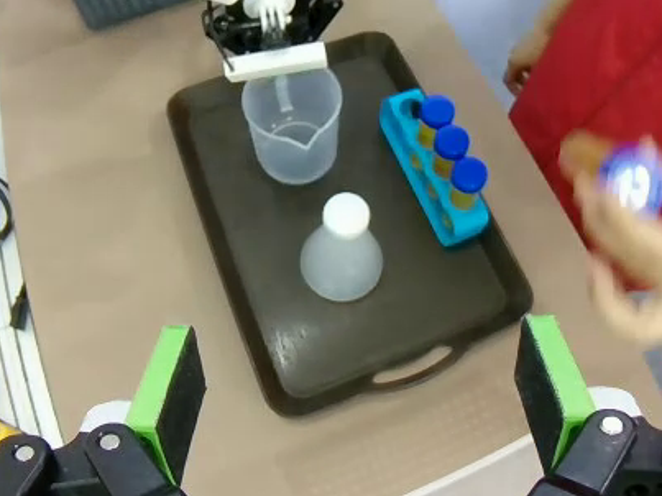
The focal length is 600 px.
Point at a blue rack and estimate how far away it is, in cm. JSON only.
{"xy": [454, 224], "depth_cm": 57.9}
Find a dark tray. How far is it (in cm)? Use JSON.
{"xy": [322, 352], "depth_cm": 57.0}
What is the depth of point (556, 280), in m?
0.616
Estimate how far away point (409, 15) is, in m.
0.779
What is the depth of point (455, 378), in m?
0.565
